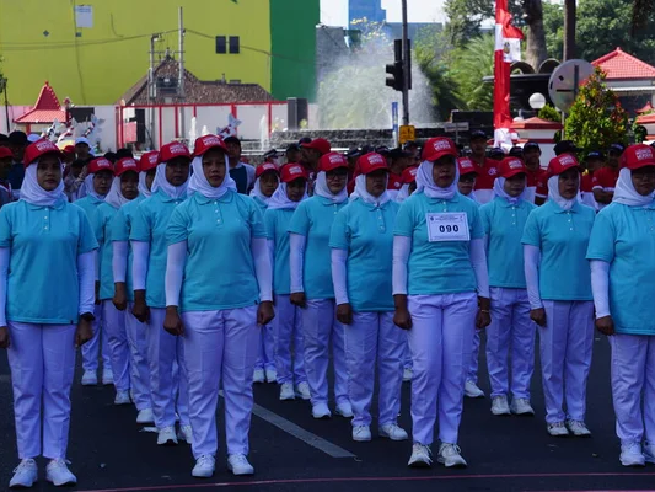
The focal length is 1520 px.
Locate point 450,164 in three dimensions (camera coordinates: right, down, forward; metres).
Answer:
(0.76, -0.51, 9.46)

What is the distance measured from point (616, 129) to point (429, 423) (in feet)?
73.6

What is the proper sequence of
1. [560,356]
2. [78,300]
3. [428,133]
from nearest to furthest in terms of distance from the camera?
[78,300], [560,356], [428,133]

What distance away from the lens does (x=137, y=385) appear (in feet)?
36.7

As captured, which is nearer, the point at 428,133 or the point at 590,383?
the point at 590,383

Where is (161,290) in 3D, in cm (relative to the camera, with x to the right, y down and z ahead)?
(-111, 30, 1017)

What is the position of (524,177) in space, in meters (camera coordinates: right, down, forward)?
(1.51, -0.52, 11.67)

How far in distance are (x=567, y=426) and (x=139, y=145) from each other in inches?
2743

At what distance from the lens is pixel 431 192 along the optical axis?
9496mm

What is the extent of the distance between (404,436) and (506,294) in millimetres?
1765

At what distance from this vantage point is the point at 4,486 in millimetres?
9013

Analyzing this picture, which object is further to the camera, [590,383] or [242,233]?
[590,383]

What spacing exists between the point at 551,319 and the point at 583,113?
807 inches

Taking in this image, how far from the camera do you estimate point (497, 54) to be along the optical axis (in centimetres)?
3741

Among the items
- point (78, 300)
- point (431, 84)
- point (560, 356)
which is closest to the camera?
point (78, 300)

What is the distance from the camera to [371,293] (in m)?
10.5

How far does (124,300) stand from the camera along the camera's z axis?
35.5 feet

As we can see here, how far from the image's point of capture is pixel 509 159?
38.2 feet

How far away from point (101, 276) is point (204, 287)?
11.3ft

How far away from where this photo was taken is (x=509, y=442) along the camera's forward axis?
34.0 feet

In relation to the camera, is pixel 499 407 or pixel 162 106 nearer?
pixel 499 407

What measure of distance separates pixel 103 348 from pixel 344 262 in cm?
352

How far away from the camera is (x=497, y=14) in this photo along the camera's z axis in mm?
37441
